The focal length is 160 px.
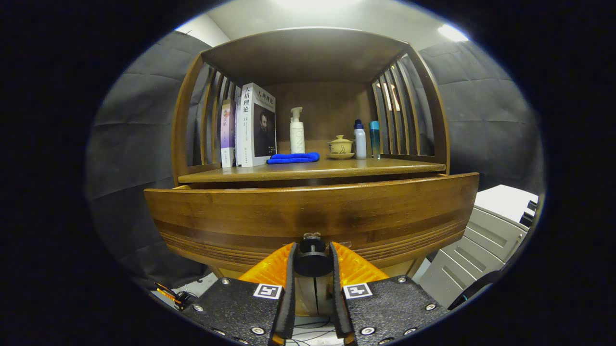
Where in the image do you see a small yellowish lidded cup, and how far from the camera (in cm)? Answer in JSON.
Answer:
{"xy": [340, 146], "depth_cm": 44.5}

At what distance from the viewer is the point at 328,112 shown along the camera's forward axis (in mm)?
541

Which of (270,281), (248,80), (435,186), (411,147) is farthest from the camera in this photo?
(248,80)

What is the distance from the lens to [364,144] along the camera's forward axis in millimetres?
448

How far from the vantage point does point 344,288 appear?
0.206 feet

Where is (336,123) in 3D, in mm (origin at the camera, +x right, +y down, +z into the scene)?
(91, -240, 550)

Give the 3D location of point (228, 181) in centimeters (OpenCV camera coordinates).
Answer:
(-14.0, 0.4, 23.8)

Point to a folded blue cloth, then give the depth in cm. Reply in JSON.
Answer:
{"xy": [293, 157], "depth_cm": 43.3}

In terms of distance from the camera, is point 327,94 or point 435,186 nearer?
point 435,186

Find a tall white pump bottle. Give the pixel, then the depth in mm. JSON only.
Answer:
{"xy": [297, 132], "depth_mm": 455}

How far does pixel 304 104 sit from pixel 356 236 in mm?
551

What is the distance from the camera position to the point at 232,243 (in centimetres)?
15.9

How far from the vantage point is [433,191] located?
0.151 metres

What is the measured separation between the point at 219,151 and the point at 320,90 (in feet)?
1.461

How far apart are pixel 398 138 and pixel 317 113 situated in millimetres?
308

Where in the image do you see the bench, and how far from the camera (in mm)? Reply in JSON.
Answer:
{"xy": [313, 169], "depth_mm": 244}

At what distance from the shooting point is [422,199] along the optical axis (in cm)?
15.3

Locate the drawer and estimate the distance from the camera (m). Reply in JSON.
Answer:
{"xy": [308, 216], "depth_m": 0.153}

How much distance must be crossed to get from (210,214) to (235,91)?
1.775 ft

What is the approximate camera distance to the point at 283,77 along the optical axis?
46.0 cm

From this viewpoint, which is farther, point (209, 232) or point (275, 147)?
point (275, 147)

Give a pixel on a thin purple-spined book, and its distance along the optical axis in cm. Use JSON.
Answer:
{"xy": [227, 134], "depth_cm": 38.7}

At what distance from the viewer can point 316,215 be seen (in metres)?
0.153
